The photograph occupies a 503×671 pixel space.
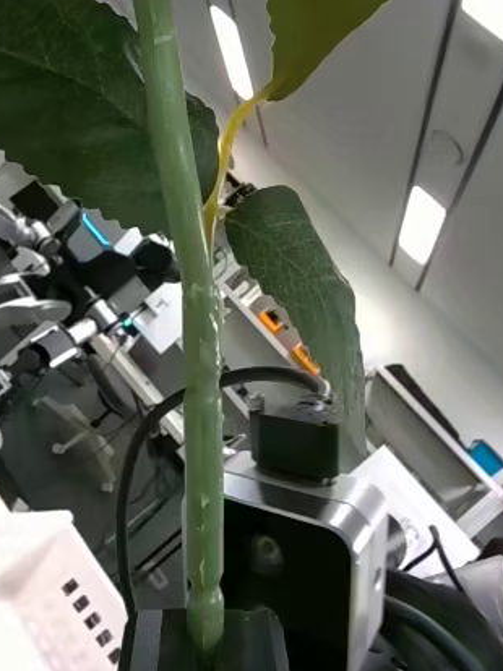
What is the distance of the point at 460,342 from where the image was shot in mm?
5817

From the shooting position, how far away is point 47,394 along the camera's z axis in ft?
13.112

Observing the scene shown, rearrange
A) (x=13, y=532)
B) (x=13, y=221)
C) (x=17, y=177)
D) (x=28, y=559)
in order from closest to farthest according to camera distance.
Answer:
(x=13, y=532) < (x=28, y=559) < (x=13, y=221) < (x=17, y=177)

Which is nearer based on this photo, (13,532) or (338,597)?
(338,597)

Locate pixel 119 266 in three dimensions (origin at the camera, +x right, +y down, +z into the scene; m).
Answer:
(-0.445, -0.233, 2.111)

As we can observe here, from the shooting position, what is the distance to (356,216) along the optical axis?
19.605 feet

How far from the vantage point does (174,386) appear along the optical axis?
312.8 centimetres

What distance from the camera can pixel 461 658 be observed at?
0.661ft

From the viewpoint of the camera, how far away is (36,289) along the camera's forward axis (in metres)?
2.154

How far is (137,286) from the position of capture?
2.157 meters

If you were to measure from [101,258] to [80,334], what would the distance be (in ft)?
0.873

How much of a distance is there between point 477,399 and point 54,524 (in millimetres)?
5407

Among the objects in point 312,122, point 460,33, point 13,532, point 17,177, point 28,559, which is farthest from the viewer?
point 17,177

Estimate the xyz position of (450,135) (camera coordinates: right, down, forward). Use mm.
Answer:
(1206, -1224, 3905)

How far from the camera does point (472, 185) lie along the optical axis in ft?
13.464

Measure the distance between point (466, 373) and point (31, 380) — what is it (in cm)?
458.9

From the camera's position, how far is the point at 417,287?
19.534 feet

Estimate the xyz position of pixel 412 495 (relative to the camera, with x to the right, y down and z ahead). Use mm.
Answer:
(713, 709, 2904)

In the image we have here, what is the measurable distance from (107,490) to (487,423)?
343.9cm

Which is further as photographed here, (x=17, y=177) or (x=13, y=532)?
(x=17, y=177)

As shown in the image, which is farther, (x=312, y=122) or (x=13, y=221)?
(x=312, y=122)

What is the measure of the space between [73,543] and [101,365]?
3.105m

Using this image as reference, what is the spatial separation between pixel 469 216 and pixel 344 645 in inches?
179.97
